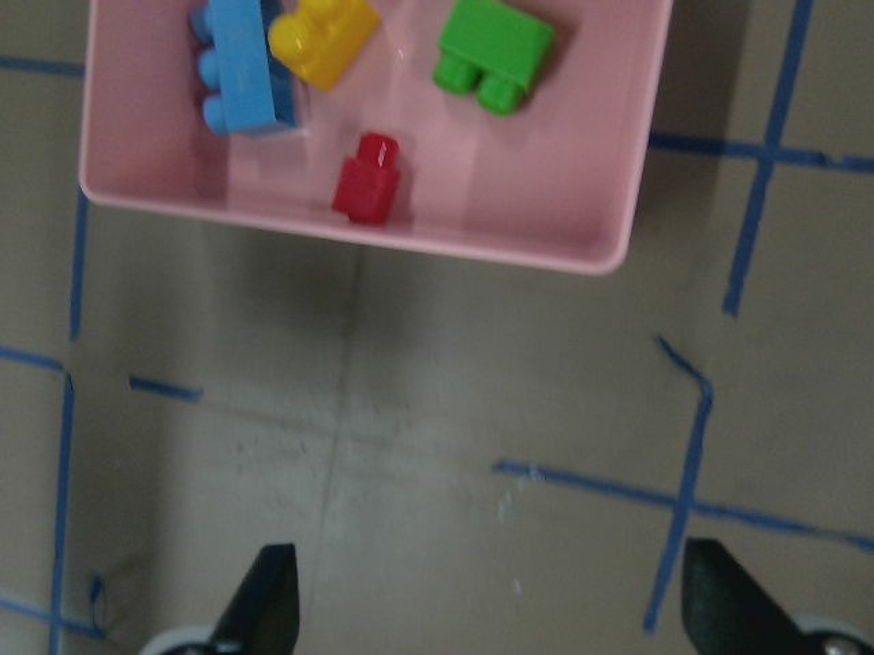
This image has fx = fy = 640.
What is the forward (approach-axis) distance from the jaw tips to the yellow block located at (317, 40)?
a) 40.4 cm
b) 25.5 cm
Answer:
b)
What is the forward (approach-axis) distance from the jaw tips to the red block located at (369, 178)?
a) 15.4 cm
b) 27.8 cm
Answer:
b)
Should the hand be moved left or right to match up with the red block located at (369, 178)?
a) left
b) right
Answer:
a)
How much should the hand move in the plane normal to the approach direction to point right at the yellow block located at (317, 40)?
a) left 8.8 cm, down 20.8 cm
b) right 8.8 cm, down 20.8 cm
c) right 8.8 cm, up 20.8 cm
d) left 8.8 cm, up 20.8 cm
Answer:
d)
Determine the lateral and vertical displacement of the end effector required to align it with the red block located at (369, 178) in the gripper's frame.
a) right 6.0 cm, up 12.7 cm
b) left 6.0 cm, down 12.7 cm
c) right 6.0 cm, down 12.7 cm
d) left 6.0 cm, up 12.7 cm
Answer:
d)
